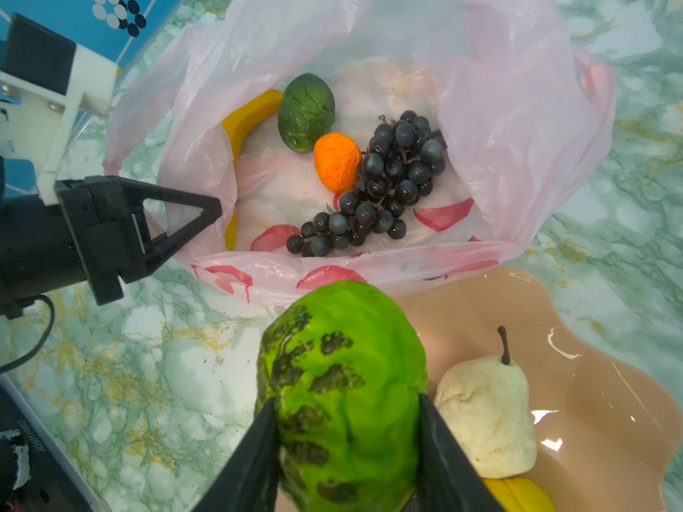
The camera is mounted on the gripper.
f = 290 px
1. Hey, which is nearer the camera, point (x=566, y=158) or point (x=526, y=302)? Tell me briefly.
Point (x=566, y=158) is the nearer one.
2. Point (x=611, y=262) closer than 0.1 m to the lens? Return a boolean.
False
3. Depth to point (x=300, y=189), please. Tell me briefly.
Point (x=300, y=189) sits about 0.311 m away.
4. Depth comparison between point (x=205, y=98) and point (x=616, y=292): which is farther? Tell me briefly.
The more distant is point (x=616, y=292).
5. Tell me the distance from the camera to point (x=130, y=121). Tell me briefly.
That's 0.214 m.
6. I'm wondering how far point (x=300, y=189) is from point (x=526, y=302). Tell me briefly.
Roughly 0.226 m in a straight line.
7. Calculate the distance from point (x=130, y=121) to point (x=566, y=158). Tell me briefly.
Straight line: 0.300 m.
